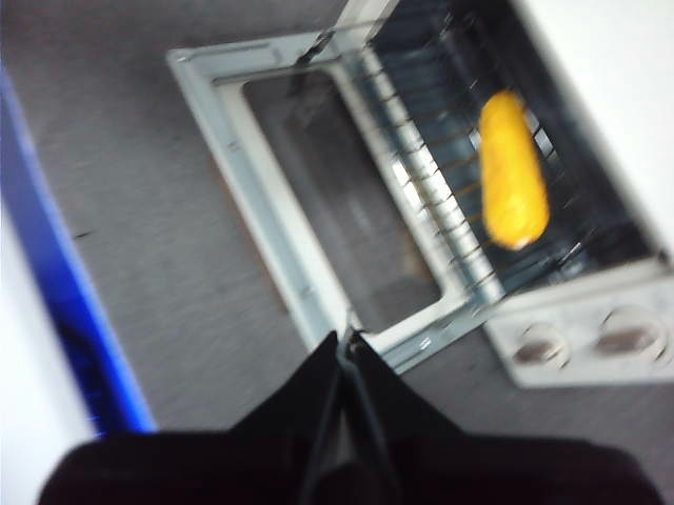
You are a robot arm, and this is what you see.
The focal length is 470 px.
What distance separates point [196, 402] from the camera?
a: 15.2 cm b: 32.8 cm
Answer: b
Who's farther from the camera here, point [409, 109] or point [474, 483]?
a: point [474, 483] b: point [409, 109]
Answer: b
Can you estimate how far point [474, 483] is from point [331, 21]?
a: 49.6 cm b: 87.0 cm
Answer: a
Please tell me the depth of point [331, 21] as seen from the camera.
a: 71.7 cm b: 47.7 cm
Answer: b
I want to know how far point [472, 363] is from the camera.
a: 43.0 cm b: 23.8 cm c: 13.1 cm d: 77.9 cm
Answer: a
